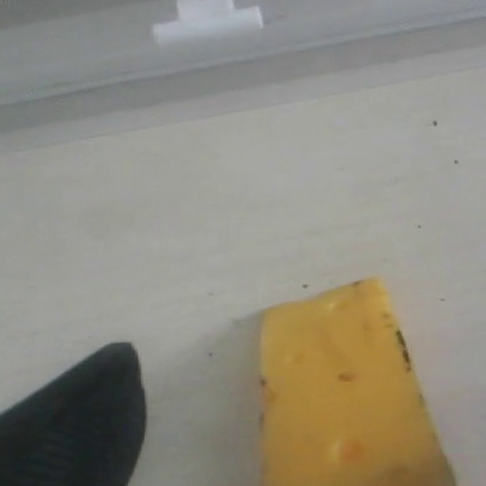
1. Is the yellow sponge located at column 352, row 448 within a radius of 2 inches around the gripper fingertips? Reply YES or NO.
YES
